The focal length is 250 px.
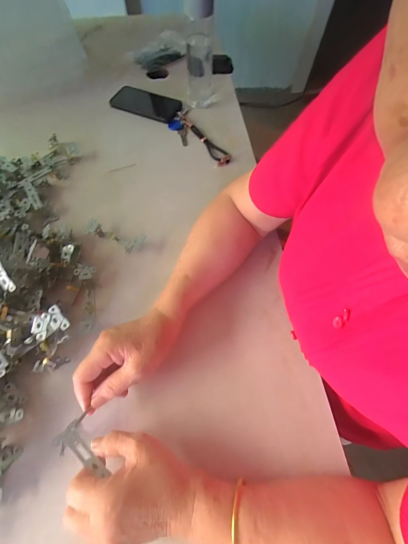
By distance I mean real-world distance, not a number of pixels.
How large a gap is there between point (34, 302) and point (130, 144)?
21.19 inches

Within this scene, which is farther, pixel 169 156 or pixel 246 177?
pixel 169 156

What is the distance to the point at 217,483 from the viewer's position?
26.5cm

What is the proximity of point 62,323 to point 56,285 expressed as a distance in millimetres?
99

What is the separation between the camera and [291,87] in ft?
6.229

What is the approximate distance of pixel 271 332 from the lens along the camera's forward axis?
382mm

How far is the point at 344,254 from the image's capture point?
0.245 metres

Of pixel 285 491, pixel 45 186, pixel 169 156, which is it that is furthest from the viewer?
pixel 169 156

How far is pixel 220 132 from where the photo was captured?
1.893 ft

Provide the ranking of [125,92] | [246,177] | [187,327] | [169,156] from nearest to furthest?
[187,327] < [246,177] < [169,156] < [125,92]

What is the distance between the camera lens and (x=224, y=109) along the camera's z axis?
0.623 metres

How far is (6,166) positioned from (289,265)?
1.851 ft

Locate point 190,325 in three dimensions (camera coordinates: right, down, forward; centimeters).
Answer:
(-1.9, 7.7, 35.9)

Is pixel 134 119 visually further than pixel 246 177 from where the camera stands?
Yes

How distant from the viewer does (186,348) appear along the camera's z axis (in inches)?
13.75

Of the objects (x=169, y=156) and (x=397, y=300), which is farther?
(x=169, y=156)

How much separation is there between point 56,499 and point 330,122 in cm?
50.2

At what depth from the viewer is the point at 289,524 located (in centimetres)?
24.3

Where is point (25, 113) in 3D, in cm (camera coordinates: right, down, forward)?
(-43.5, -38.6, 61.3)

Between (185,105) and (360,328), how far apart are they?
60.9cm

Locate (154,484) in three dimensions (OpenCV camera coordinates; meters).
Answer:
(-0.049, 0.209, 0.246)

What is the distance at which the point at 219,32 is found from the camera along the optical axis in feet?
1.826

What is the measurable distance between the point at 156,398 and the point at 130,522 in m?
0.118
